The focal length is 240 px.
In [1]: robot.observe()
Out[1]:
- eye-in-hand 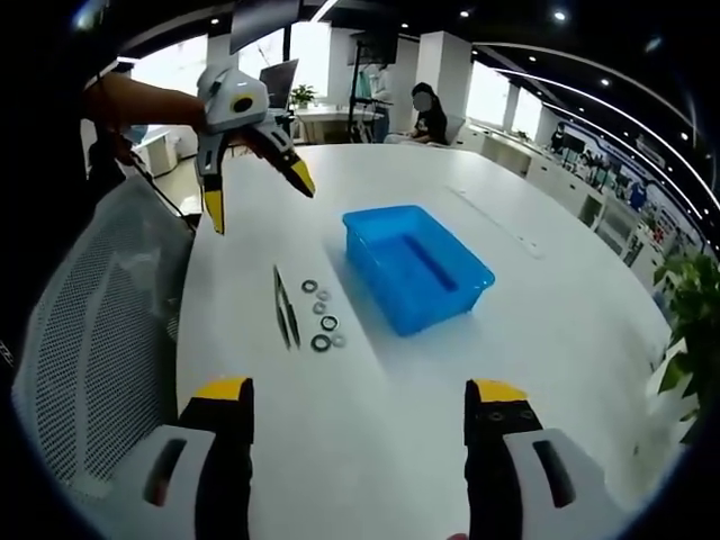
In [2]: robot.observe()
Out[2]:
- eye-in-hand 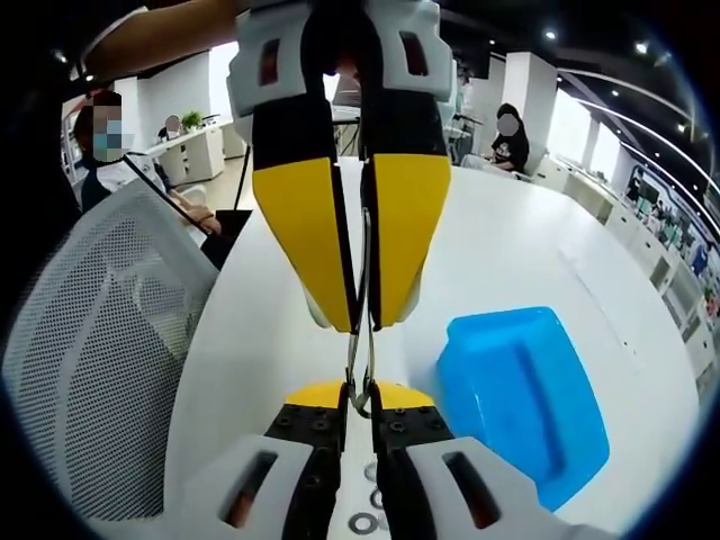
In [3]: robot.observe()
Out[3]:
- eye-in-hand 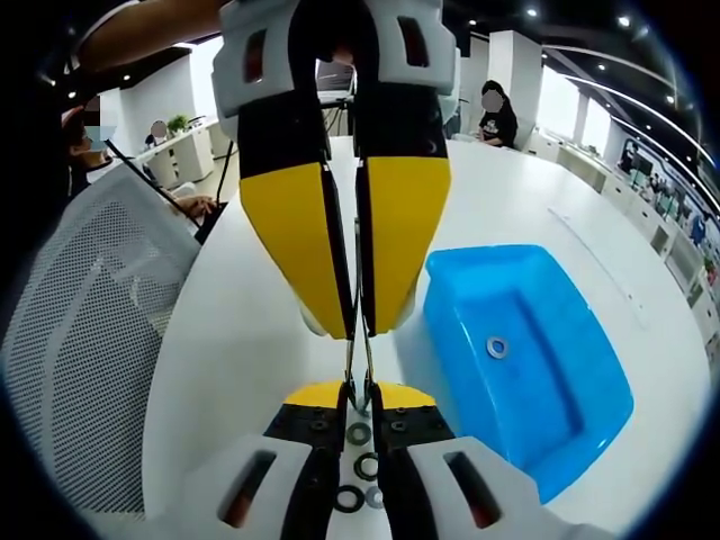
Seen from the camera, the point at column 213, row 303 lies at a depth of 0.187 m.
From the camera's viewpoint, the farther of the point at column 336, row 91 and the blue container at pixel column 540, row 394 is the point at column 336, row 91.
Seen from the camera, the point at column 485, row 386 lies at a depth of 0.093 m.
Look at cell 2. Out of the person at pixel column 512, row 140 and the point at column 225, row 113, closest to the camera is the person at pixel column 512, row 140.
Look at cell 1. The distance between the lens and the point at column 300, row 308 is 0.248 m.
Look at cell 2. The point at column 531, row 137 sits 2.767 m from the camera.
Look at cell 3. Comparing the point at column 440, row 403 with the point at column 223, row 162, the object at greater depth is the point at column 223, row 162.
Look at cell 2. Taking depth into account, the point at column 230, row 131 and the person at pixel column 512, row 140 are 3.839 m apart.
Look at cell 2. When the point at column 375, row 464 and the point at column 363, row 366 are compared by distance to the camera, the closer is the point at column 375, row 464.
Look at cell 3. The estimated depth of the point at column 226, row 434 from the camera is 0.109 m.
